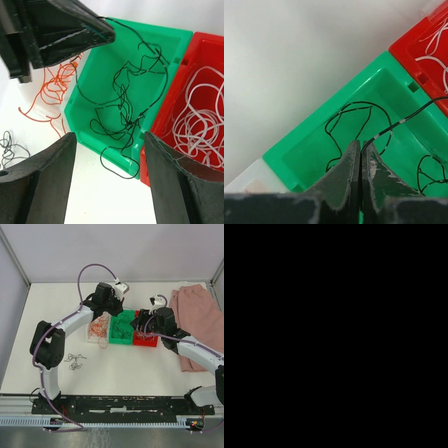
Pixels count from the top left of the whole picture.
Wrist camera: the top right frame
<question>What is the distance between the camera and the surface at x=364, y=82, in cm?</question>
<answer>19.2cm</answer>
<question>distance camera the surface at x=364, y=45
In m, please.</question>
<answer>0.273m</answer>
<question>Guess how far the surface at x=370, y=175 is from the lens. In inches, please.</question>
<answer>3.6in</answer>
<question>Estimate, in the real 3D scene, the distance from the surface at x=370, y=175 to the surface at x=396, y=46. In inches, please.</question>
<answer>5.0in</answer>
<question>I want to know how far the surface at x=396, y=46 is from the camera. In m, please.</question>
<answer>0.191m</answer>
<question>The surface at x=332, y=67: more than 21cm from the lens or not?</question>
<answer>yep</answer>
